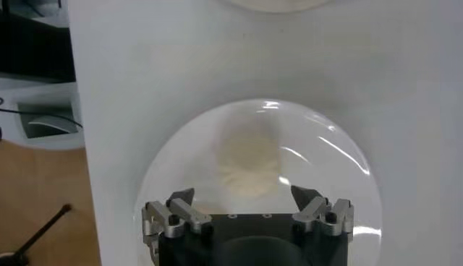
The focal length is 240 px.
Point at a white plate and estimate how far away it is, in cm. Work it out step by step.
Location: (323, 163)
Edges: (142, 182), (375, 182)
Apparent span = 375 - 142 = 233 px
Physical span ≈ 29.4 cm
Distance from the camera = focal length × physical span / apparent span = 240 × 29.4 / 233 = 30.3 cm
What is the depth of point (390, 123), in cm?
32.6
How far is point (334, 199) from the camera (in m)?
0.313
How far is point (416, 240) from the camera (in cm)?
33.5
